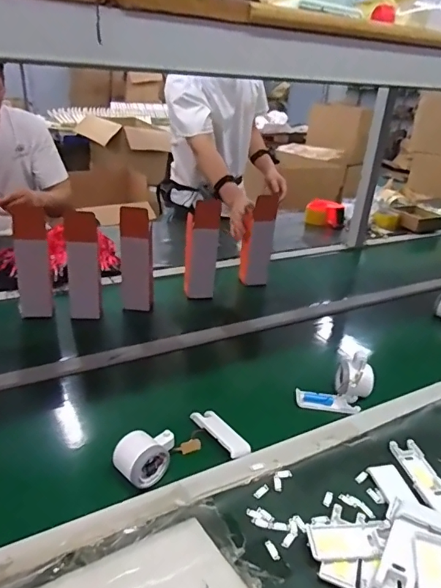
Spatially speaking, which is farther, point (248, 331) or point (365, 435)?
point (248, 331)

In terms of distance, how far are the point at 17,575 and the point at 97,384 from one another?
1.259 ft

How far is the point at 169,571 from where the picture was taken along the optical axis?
1.586 ft

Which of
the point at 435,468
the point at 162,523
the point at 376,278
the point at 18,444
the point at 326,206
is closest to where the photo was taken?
the point at 162,523

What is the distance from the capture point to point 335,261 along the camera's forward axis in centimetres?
153.9

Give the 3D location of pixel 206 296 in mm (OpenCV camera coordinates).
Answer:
(-34, 7, 1112)

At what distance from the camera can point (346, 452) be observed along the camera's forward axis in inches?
26.45

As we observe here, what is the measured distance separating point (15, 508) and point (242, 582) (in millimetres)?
389

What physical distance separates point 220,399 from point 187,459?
0.373 metres

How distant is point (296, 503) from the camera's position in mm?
589

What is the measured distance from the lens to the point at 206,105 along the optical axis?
4.481 feet

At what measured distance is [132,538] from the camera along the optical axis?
0.517 meters

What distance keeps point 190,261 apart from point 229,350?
247 millimetres

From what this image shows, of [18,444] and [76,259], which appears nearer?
[18,444]

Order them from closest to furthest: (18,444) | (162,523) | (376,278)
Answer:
(162,523)
(18,444)
(376,278)

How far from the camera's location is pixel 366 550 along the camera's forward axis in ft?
1.734

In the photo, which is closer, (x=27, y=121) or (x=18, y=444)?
(x=18, y=444)

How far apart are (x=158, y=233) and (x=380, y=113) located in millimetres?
797

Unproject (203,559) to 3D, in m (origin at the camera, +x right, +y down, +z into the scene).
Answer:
(-0.019, 0.293, 0.497)

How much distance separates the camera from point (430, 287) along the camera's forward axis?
1.203 metres

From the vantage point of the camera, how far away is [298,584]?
1.627 feet

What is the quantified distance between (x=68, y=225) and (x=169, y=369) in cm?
34.8

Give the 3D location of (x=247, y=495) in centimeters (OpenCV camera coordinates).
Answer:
(3.5, 26.4, 59.4)
